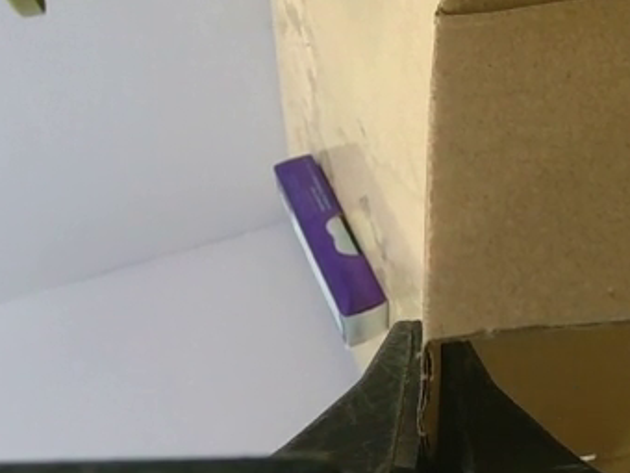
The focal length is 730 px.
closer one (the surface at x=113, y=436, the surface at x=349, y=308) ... surface at x=349, y=308
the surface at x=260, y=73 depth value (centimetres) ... 78
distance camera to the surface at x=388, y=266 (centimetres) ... 56
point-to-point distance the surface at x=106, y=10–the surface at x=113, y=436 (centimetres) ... 48
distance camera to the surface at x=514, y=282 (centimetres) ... 9
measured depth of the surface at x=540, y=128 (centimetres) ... 10
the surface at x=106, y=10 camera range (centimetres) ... 66
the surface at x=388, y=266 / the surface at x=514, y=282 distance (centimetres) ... 47
